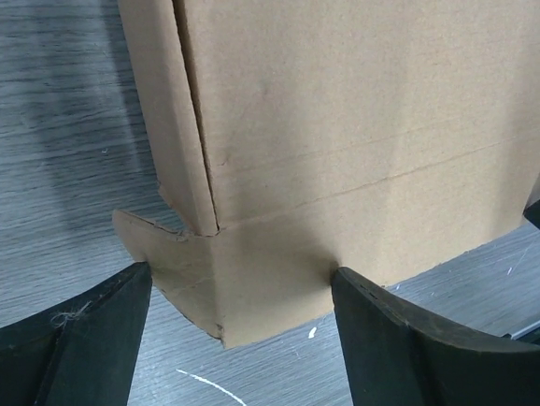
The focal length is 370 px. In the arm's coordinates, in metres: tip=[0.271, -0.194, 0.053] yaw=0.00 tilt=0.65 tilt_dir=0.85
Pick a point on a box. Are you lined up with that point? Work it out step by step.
Box: pixel (362, 136)
Spot straight below the gripper: (237, 268)
Error right in the image ≈ 0.036 m
Error up in the image ≈ 0.054 m
Image right, in the arm's axes = (cos(yaw), sin(yaw)) = (cos(0.00), sin(0.00)) = (1.000, 0.000)
Image up, in the arm's axes = (-sin(yaw), cos(yaw)) = (0.000, 1.000)
Move = error right × image right + error up × image up = 0.036 × (1.000, 0.000) + 0.054 × (0.000, 1.000) = (0.036, 0.054) m
New position = tip + move = (0.271, -0.194) + (0.036, 0.054) = (0.307, -0.140) m
Length of the move = √(0.036² + 0.054²) = 0.065 m
Lined up (within 0.02 m)? 0.065 ≥ 0.02, so no
